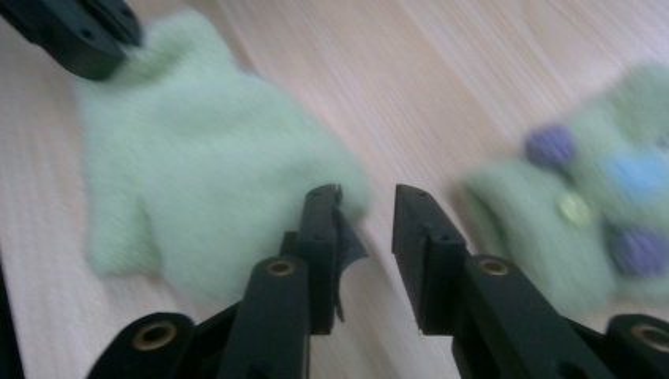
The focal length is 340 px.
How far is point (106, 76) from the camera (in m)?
0.100
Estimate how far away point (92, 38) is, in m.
0.113
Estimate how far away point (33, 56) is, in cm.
14.7
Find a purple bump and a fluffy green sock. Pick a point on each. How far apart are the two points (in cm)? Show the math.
Purple bump: at (549, 142), depth ≈ 12.1 cm
Fluffy green sock: at (210, 153), depth ≈ 10.2 cm
Offset across the image ≈ 11.4 cm
Depth offset = 12.1 - 10.2 = 1.9 cm
Distance = √(offset across the image² + depth offset²) = √(11.4² + 1.9²) = 11.6 cm
